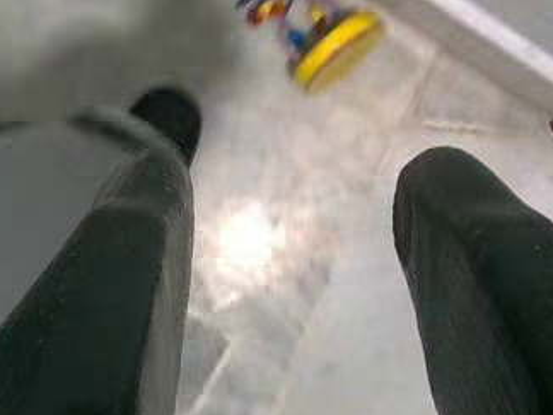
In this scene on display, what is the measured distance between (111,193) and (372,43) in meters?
0.550

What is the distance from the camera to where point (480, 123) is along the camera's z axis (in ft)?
2.109

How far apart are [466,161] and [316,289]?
555mm

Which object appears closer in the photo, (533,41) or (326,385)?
(533,41)

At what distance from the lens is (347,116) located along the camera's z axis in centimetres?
63.0

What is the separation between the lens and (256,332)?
643mm

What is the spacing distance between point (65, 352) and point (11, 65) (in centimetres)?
60.2

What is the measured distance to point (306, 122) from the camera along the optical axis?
0.627 metres

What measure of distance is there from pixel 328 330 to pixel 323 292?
3.5cm

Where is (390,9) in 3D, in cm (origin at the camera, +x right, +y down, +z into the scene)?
(10.1, -17.7, 60.9)

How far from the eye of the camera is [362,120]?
63.1 cm

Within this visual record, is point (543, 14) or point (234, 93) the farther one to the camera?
point (234, 93)

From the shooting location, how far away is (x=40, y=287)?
0.067 metres

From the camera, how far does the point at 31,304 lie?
0.065 m

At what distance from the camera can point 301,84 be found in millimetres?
566

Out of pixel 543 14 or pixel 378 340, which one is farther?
pixel 378 340

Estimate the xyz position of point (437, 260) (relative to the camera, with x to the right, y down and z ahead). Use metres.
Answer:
(0.019, 0.006, 0.084)

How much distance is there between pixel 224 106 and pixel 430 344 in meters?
0.545

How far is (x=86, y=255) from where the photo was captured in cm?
6.9

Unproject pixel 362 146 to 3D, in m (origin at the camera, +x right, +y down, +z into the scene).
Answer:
(0.078, -0.057, 0.634)

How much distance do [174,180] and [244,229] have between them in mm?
540
